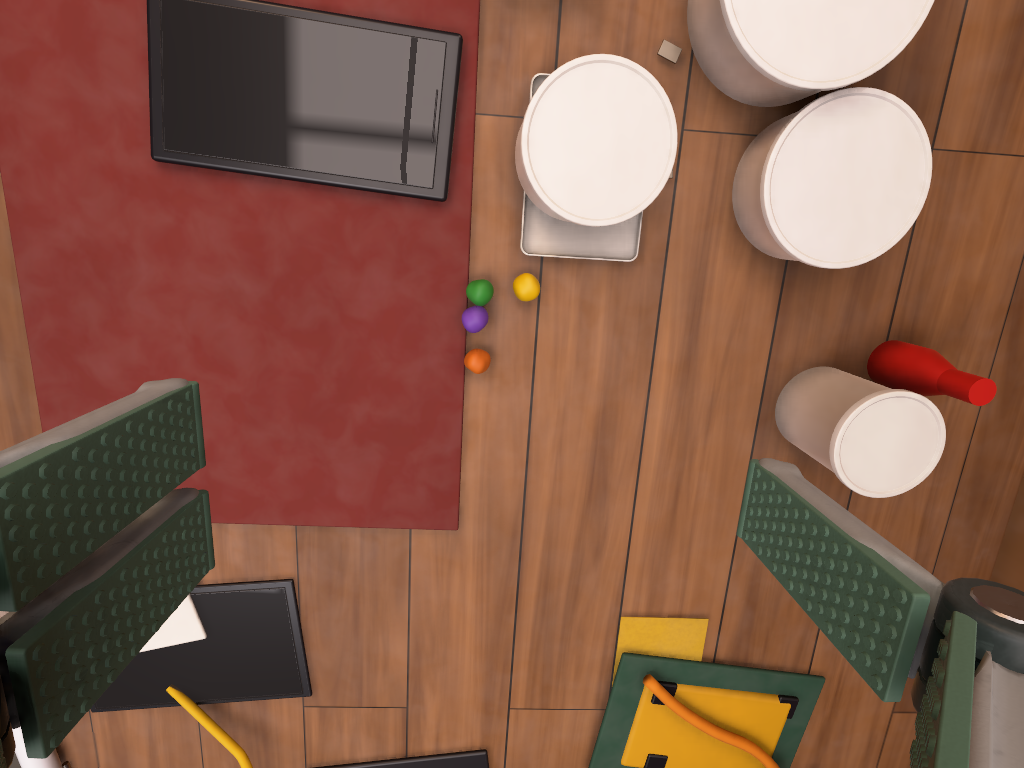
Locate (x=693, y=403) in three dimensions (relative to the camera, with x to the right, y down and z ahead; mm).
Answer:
(219, 24, 676)

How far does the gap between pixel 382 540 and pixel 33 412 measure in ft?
1.39

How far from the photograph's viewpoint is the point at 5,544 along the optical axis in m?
0.10

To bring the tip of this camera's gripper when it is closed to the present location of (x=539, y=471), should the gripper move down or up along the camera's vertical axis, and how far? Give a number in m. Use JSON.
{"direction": "down", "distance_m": 0.076}

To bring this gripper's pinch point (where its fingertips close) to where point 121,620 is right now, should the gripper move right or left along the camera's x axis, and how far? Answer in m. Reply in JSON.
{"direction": "left", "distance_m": 0.082}

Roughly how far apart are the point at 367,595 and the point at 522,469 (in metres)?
0.26

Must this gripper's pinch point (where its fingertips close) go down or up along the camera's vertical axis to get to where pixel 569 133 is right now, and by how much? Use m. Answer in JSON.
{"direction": "up", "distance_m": 0.256}

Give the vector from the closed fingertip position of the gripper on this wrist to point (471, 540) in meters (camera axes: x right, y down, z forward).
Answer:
(-0.042, 0.166, 0.536)

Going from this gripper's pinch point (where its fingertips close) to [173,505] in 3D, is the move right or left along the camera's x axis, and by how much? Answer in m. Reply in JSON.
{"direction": "left", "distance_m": 0.086}

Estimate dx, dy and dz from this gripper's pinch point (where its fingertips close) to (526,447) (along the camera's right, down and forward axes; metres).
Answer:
(0.027, 0.045, 0.507)

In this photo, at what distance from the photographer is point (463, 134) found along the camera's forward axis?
0.58m

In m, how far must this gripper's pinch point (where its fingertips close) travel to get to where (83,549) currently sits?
0.10

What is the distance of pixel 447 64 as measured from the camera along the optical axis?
1.817ft

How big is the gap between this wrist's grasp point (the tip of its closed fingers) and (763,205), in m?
0.49

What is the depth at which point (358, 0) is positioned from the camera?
54.5 centimetres

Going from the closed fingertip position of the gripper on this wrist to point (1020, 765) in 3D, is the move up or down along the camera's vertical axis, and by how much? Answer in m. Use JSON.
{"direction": "down", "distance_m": 0.023}

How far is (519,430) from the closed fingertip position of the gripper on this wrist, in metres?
0.50

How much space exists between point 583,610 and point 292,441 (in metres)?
0.43

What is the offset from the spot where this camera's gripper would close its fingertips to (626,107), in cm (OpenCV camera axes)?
(11.2, -27.9, 32.7)

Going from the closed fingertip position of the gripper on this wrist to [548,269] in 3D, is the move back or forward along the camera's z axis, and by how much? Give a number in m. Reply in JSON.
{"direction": "forward", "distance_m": 0.454}
